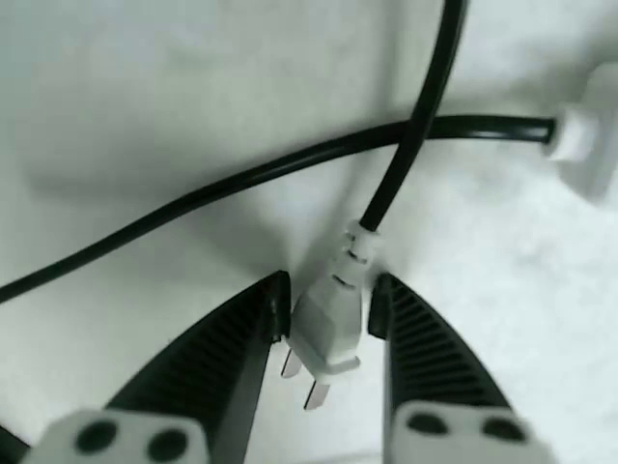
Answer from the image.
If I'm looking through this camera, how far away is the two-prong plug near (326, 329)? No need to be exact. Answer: About 5 in.
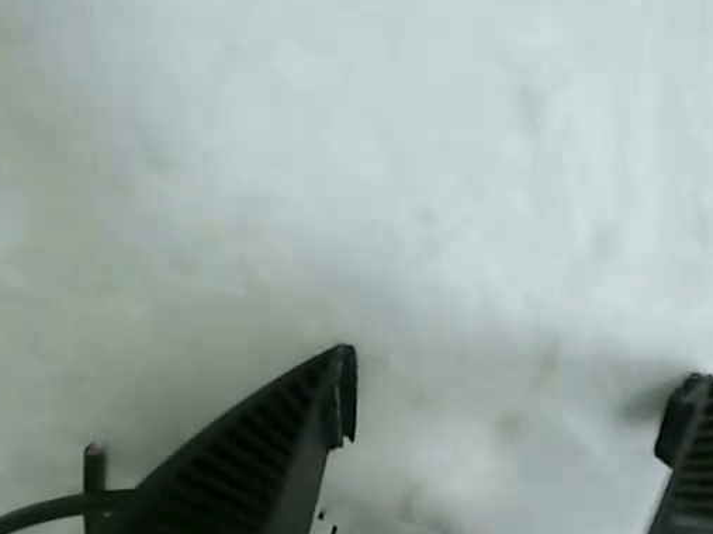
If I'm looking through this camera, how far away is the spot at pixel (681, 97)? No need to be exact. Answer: About 4 in.
